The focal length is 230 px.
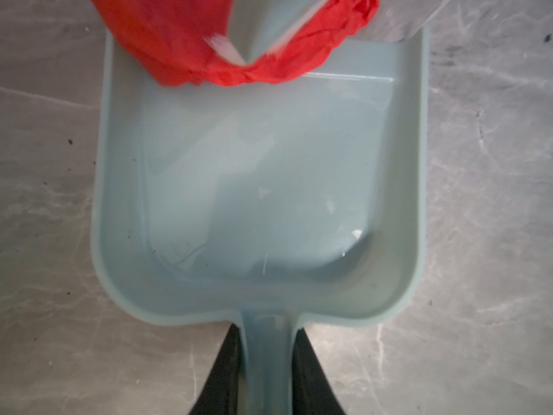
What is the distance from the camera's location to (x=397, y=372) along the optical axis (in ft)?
0.402

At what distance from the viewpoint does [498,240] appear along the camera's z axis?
0.398 ft

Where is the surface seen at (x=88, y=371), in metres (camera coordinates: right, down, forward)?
(-0.090, 0.074, 0.108)

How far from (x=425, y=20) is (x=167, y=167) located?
133 millimetres

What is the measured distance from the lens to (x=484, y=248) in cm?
12.1

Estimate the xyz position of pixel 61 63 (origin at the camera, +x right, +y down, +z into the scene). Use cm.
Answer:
(-9.4, -5.9, 9.6)

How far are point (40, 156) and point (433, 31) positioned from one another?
0.186 m

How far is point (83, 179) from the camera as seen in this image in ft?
0.331

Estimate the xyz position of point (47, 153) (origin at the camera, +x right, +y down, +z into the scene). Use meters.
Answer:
(-0.102, -0.022, 0.099)

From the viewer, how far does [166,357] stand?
0.364 feet

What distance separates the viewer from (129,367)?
4.33 inches

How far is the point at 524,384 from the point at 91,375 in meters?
0.219

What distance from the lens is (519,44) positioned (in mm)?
113

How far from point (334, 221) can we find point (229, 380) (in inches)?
2.76

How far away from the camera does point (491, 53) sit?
0.113m

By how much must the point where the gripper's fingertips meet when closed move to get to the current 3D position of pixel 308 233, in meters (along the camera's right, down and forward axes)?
(0.019, -0.038, 0.013)

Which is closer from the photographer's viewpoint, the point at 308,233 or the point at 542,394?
the point at 308,233

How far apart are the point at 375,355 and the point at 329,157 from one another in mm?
96

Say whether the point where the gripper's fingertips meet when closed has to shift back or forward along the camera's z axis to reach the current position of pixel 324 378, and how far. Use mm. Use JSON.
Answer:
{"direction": "back", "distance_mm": 24}

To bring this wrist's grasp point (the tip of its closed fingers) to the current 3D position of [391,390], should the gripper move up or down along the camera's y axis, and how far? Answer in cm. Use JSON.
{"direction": "down", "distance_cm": 3.8}

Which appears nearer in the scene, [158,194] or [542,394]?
[158,194]

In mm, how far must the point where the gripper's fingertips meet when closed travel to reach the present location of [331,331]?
40

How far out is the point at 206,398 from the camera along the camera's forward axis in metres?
0.065

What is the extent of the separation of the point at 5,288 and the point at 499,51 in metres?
0.252

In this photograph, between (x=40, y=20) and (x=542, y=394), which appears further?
(x=542, y=394)
